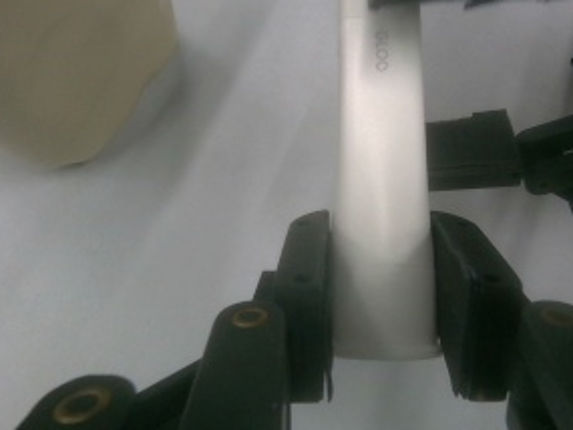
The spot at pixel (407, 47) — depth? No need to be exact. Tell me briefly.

9 centimetres, roughly.

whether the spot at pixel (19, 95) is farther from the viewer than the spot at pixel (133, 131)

No.

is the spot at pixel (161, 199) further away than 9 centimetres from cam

Yes.

